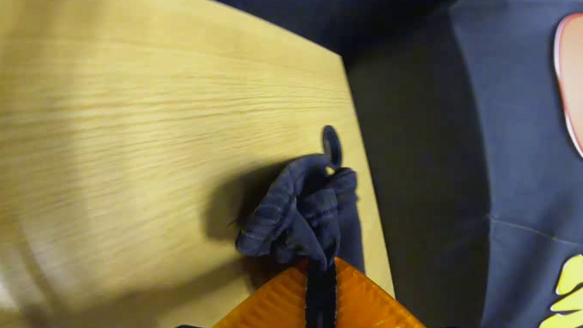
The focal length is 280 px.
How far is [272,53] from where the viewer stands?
224 mm

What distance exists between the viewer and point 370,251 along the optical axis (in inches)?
14.95

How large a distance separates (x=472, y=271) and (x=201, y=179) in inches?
17.30

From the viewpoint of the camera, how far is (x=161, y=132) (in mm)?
123

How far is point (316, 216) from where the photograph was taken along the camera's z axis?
0.504 feet

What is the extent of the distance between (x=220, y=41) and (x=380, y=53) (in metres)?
0.28

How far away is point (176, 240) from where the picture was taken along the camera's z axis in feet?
0.40

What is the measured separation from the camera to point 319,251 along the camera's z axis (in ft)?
0.44

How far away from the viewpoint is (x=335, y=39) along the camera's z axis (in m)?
0.39

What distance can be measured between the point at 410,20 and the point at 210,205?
37.1 cm

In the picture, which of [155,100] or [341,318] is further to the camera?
[155,100]

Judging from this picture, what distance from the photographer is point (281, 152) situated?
0.21 meters

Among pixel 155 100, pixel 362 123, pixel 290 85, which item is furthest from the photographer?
pixel 362 123

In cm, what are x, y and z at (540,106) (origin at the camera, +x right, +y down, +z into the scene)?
(33.3, -8.6, 25.3)

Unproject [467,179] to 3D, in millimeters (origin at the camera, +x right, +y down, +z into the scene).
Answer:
(242, 27, 326)

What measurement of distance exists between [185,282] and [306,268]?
0.06m

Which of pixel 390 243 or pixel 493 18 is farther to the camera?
pixel 390 243
